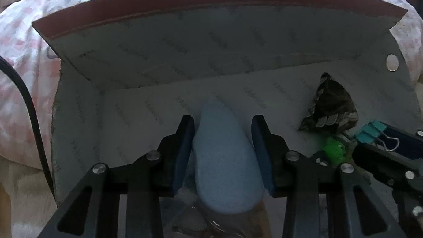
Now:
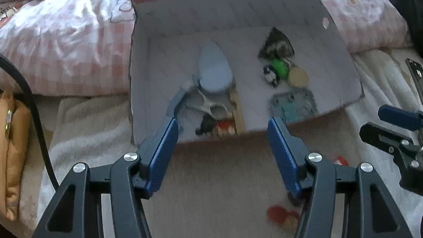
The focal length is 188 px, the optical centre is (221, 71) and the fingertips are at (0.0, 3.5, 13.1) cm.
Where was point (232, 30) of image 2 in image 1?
[250, 75]
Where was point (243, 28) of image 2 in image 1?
[268, 71]
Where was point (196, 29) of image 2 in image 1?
[184, 73]
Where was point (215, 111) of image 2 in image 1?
out of view
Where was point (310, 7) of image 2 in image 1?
[373, 37]
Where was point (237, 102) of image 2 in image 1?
[264, 228]
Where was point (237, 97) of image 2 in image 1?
[264, 218]
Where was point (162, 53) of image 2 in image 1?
[124, 120]
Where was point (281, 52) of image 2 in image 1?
[344, 127]
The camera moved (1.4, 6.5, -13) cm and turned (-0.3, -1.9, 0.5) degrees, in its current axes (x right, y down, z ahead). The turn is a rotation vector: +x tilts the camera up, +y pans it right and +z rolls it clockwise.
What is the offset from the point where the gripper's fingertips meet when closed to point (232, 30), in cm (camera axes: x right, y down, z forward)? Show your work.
Same point in image 1: (250, 75)
Lens distortion: small
Corrected for the turn = (250, 75) rotated by (0.3, 1.9, -0.5) degrees = (256, 74)
Shift in y = 74 - 30 = 44 px
Pixels from centre = 74 - 71 = 3 px
Depth = (focal length · move down - pixels from centre · move ahead) / shift = (188 · 6.5 - 3 · (-13)) / 44 = (1222 - (-39)) / 44 = 1261 / 44 = 28.7 cm
Right of the camera = (x - centre x) · depth / focal length = (232 - 221) · 28.7 / 188 = 1.7 cm
Down from the camera = (y - centre y) · depth / focal length = (30 - 71) · 28.7 / 188 = -6.3 cm
Offset = (right, down, depth) - fingertips = (1.7, -6.3, 28.7) - (0.0, 3.5, 13.1) = (1.7, -9.8, 15.6) cm
Between the fingers? no
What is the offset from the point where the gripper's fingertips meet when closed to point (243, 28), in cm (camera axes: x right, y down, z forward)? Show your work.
Same point in image 1: (268, 71)
Lens distortion: small
Corrected for the turn = (268, 71) rotated by (0.3, 1.9, -0.5) degrees = (275, 70)
Shift in y = 70 - 28 = 42 px
Pixels from centre = 70 - 71 = -1 px
Depth = (focal length · move down - pixels from centre · move ahead) / shift = (188 · 6.5 - (-1) · (-13)) / 42 = (1222 - 13) / 42 = 1209 / 42 = 28.8 cm
Right of the camera = (x - centre x) · depth / focal length = (243 - 221) · 28.8 / 188 = 3.4 cm
Down from the camera = (y - centre y) · depth / focal length = (28 - 71) · 28.8 / 188 = -6.6 cm
Offset = (right, down, depth) - fingertips = (3.4, -6.6, 28.8) - (0.0, 3.5, 13.1) = (3.4, -10.1, 15.7) cm
Between the fingers? no
